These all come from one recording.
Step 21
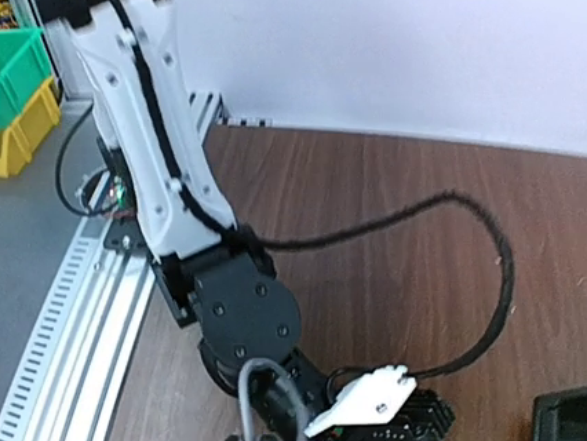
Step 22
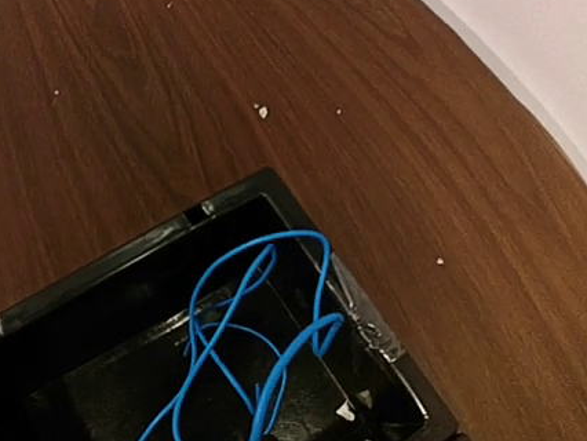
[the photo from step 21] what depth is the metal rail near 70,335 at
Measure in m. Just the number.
0.471
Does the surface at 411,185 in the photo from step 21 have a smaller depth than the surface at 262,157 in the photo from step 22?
no
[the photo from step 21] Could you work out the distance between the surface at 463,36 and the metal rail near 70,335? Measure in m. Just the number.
0.633
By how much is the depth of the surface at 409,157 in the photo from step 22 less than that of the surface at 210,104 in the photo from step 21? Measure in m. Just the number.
0.438
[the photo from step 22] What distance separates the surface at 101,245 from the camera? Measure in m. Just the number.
0.240
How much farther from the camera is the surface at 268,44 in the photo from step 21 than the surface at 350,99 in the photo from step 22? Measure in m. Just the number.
0.347
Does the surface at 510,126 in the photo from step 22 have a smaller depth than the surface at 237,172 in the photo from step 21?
yes
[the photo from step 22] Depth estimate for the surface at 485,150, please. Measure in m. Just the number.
0.289
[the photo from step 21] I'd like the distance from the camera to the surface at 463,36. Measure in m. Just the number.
0.593
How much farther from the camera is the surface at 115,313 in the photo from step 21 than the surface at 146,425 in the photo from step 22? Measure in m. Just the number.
0.287
